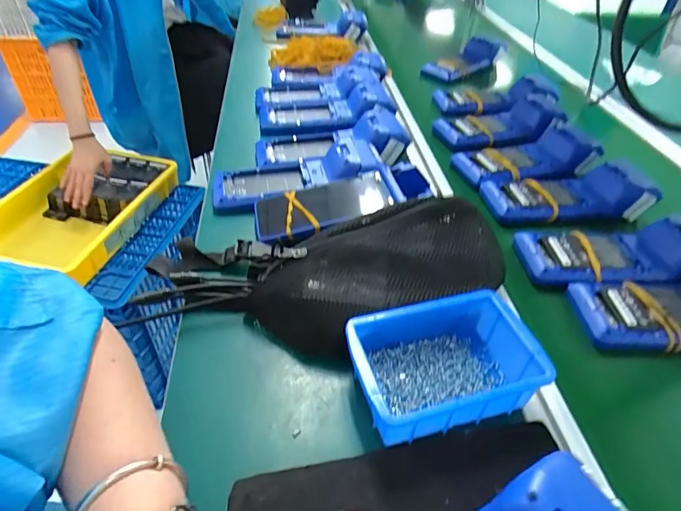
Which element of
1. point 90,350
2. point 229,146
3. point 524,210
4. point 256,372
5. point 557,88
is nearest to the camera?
point 90,350

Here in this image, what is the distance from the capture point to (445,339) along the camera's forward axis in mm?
415

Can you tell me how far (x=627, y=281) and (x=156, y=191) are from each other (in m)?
0.934

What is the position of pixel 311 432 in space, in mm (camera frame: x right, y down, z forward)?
(-23, 141, 354)

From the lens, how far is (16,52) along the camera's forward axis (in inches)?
63.77

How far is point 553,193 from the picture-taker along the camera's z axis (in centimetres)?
59.7

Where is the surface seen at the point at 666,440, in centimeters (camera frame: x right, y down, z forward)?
(64.1, 36.3, 87.1)

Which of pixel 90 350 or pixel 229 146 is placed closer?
pixel 90 350

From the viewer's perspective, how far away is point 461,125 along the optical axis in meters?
0.748

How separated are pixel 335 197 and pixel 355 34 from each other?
82.1 centimetres

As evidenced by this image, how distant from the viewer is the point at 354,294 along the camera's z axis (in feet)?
1.300

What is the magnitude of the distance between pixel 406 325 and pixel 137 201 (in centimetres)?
80.0

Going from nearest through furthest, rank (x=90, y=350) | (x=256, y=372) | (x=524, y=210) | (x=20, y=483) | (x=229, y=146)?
(x=20, y=483) → (x=90, y=350) → (x=256, y=372) → (x=524, y=210) → (x=229, y=146)

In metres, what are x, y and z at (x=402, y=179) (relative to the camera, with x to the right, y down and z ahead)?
(0.079, -0.097, 0.563)

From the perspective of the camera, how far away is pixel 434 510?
0.305 m

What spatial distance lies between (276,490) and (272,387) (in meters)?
0.089

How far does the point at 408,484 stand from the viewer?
319mm

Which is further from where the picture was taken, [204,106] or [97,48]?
[204,106]

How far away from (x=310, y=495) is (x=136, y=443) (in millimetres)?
124

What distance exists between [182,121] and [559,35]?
36.98 inches

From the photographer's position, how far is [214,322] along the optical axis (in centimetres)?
43.6

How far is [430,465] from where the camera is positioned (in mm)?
331

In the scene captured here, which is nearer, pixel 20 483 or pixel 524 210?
pixel 20 483
